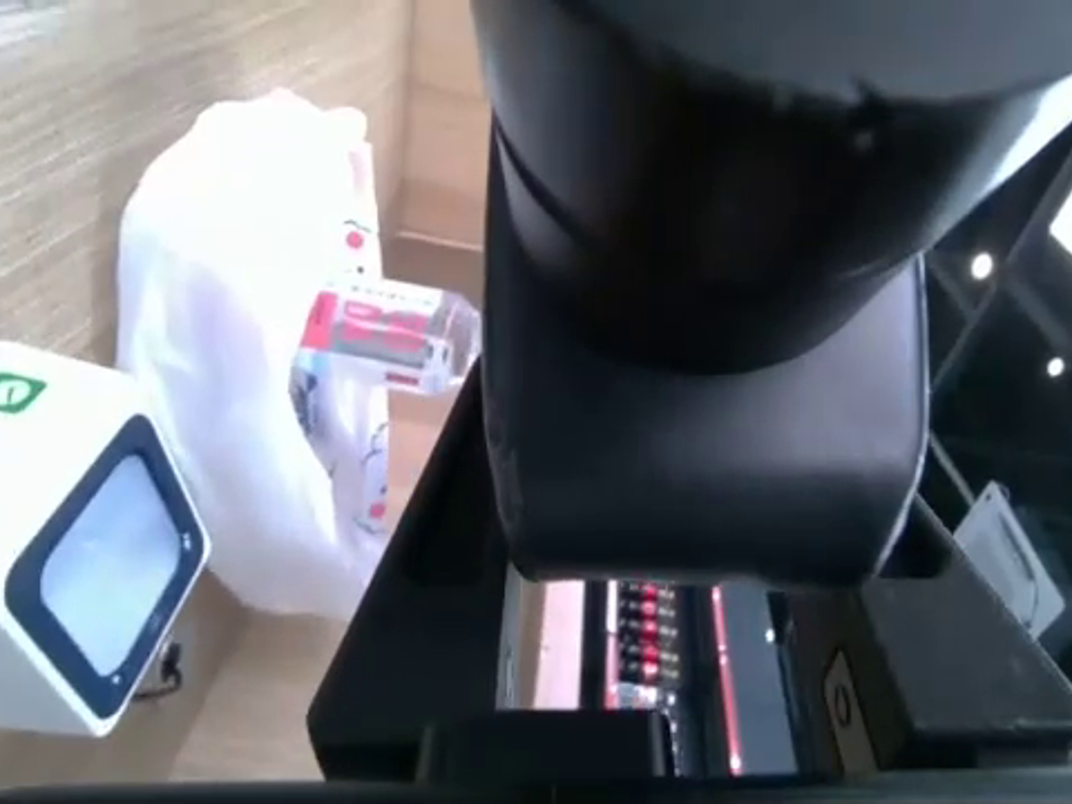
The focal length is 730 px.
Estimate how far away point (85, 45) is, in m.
0.288
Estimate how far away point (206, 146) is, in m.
0.338
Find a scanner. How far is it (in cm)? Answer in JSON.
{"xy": [32, 548], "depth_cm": 22.0}
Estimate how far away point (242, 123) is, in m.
0.348
